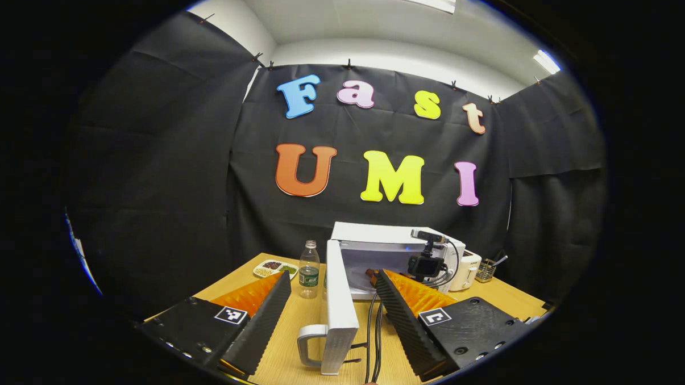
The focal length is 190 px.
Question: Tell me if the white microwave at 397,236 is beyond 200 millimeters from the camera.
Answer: yes

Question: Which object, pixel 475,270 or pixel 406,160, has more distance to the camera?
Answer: pixel 406,160

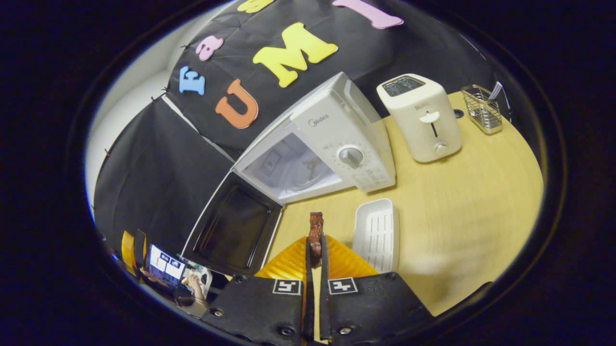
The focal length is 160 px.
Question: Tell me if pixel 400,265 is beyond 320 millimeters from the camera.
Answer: no

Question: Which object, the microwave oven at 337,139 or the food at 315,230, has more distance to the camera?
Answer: the microwave oven

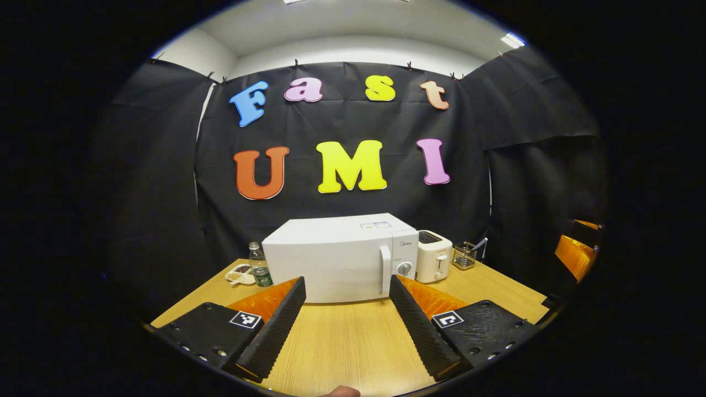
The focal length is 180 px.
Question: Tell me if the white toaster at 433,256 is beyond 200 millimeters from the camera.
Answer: yes

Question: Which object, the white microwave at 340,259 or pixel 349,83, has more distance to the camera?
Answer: pixel 349,83

